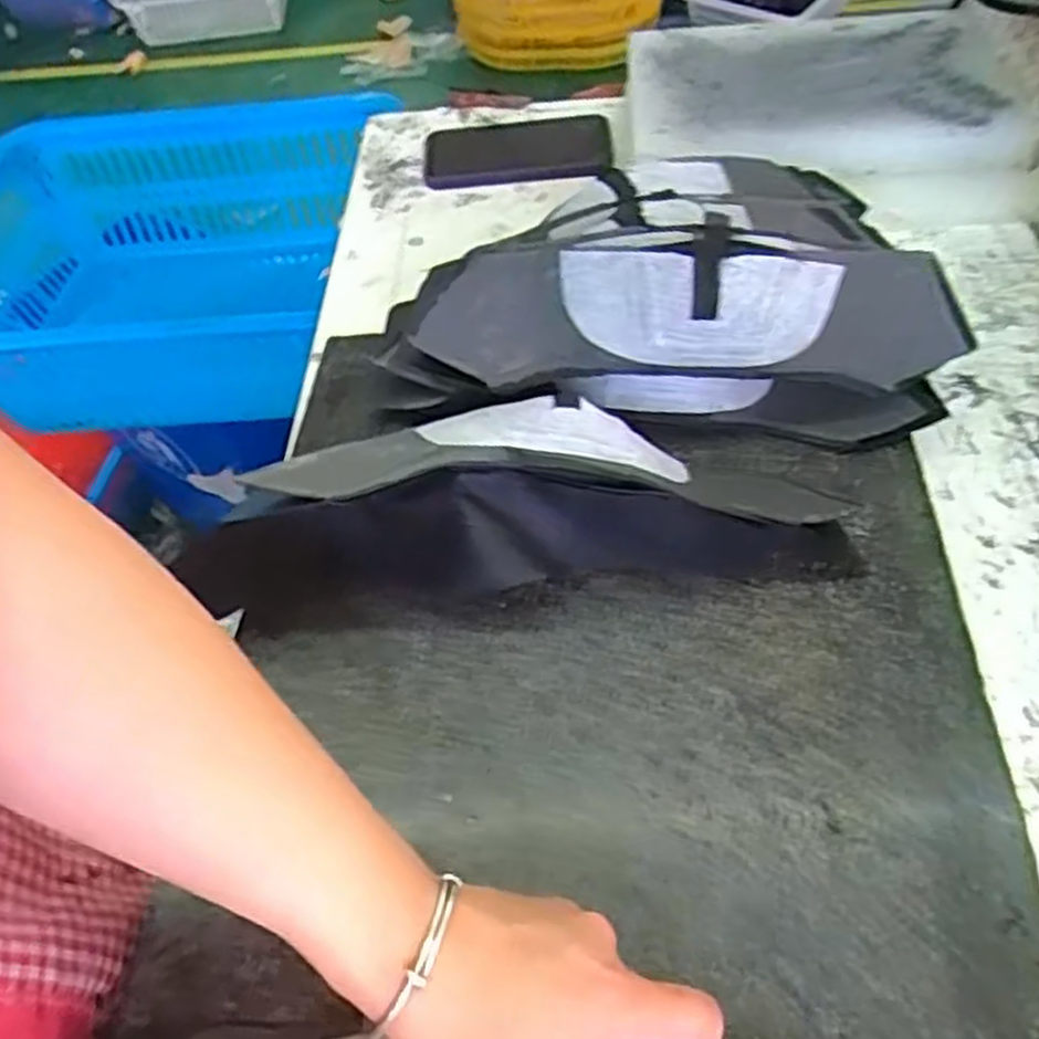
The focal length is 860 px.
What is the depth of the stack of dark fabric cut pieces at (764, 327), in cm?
47.7
